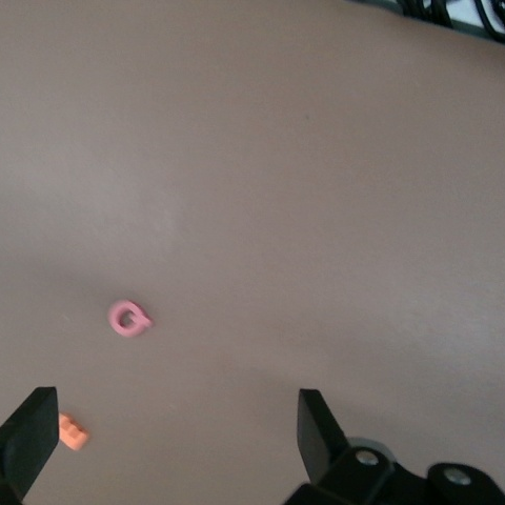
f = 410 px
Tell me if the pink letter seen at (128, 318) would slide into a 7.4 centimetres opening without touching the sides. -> yes
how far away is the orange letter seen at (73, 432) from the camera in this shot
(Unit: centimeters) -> 39.6
